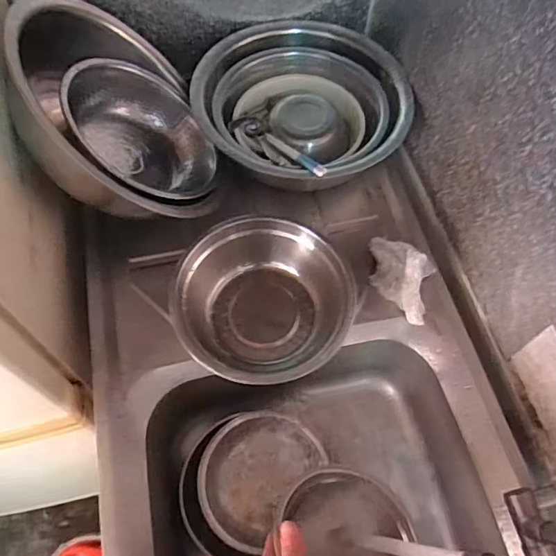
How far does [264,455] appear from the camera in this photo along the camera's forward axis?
0.731 metres

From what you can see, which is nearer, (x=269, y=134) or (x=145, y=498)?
(x=145, y=498)

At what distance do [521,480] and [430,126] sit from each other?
0.504m

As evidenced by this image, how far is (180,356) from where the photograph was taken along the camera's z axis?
0.671 metres

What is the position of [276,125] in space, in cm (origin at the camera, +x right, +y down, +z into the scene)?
(-0.2, -24.7, 80.0)

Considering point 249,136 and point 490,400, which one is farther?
point 249,136

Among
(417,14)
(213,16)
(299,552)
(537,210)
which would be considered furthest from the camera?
(213,16)

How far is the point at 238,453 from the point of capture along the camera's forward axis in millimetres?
727

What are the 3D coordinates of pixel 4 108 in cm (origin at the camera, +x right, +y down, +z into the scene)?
(-32.6, -20.2, 58.8)

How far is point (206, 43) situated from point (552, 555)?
867mm

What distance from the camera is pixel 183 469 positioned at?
0.730 m

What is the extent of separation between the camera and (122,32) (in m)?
0.747

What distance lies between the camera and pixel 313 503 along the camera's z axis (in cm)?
56.1

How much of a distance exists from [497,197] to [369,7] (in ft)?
1.546

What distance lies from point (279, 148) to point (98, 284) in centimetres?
33.9

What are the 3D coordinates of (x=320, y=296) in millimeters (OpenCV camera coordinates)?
(59, 25, 679)

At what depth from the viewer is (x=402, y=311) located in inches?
27.83

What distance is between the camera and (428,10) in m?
0.699

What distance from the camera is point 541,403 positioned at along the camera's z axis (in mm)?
598

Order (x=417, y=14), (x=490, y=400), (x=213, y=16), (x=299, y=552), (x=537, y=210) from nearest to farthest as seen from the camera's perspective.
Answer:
(x=299, y=552) < (x=537, y=210) < (x=490, y=400) < (x=417, y=14) < (x=213, y=16)

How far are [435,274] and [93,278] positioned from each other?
0.501 metres

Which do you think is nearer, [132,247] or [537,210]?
[537,210]

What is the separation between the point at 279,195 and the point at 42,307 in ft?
1.267
